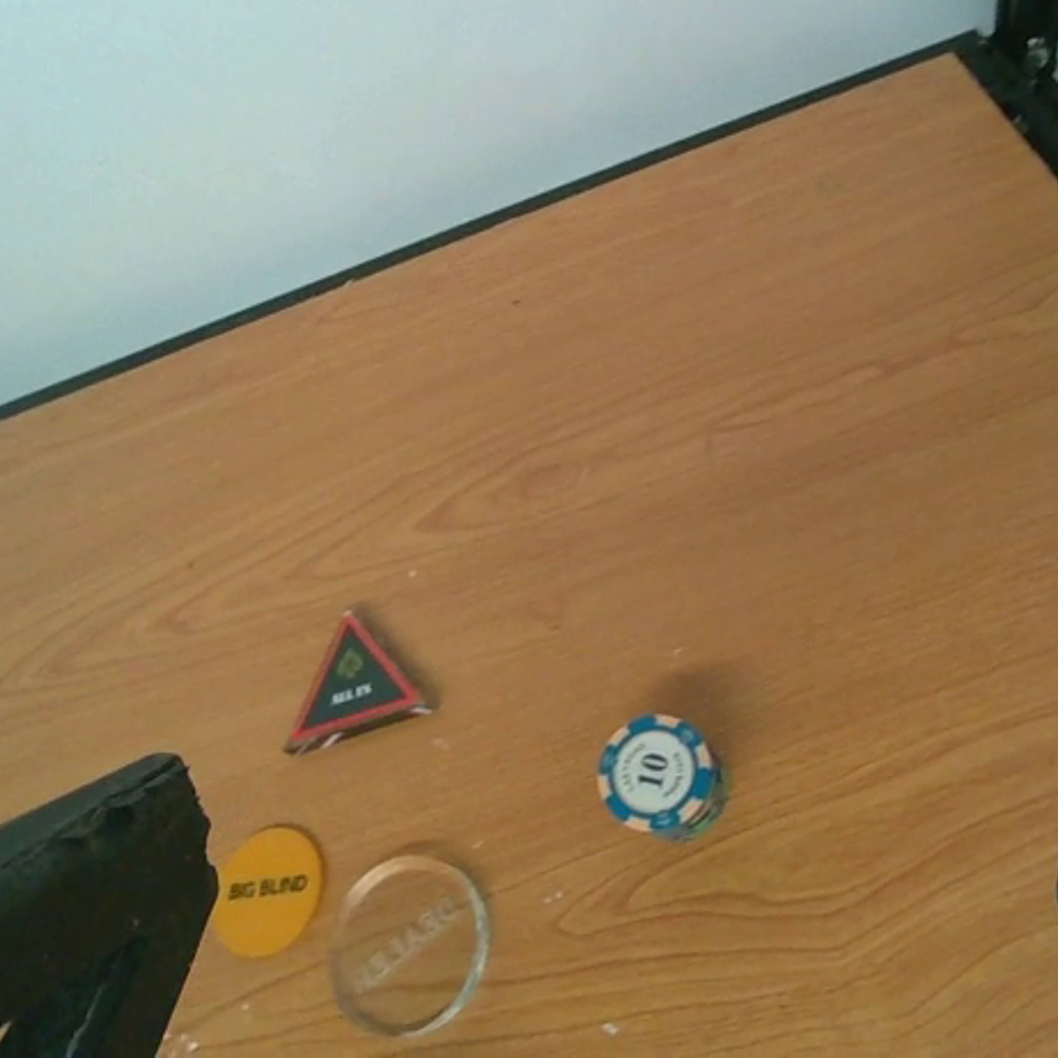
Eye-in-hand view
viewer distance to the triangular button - 39 cm.
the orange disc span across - 5 cm.
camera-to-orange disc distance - 36 cm.
